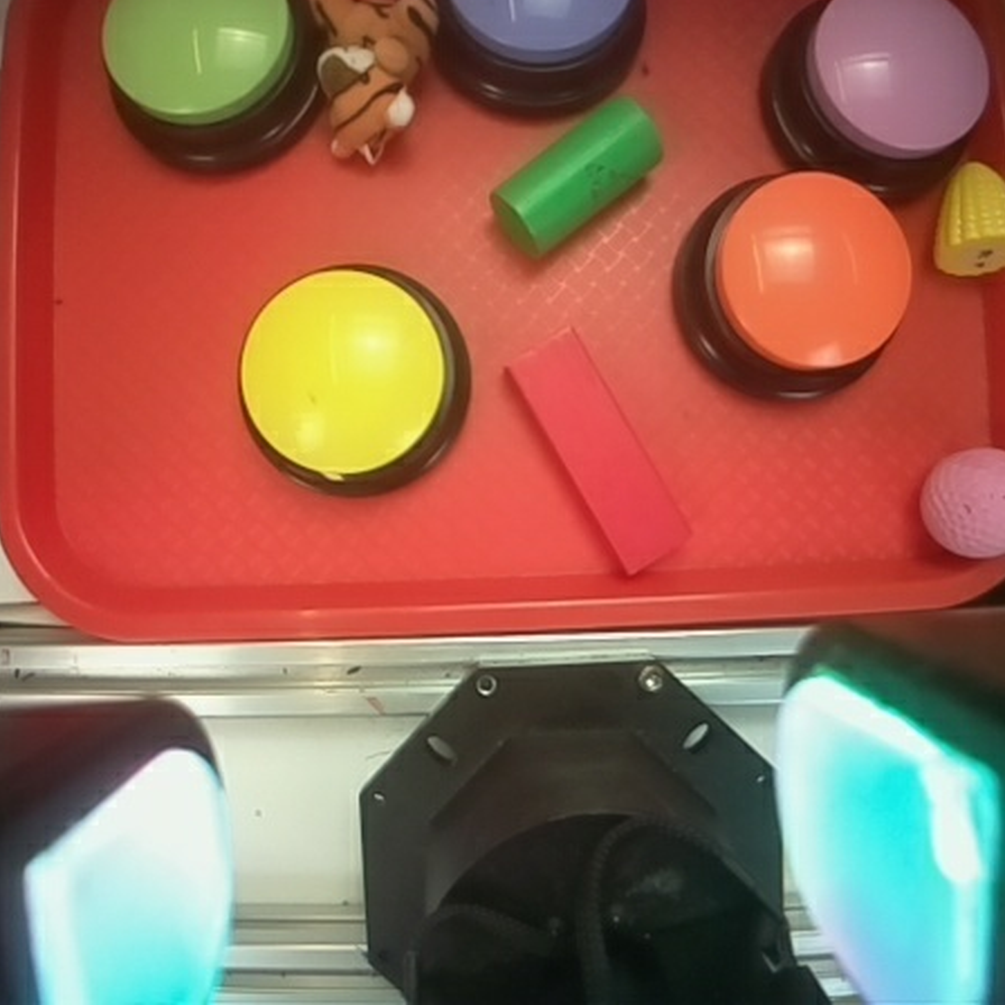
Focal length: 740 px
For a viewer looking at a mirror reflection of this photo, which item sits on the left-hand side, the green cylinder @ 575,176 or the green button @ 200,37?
The green cylinder
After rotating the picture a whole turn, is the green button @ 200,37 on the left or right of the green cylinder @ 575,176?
Left
